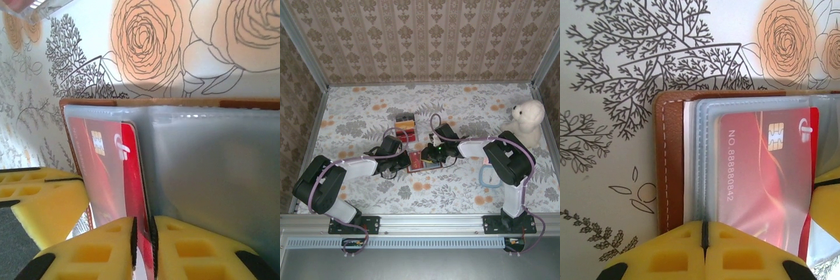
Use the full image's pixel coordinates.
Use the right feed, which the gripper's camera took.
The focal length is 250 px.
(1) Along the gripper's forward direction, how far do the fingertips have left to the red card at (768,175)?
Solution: 1.4 cm
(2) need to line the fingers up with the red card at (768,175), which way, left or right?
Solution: Right
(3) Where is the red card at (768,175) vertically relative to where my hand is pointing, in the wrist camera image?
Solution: Up 1.7 cm
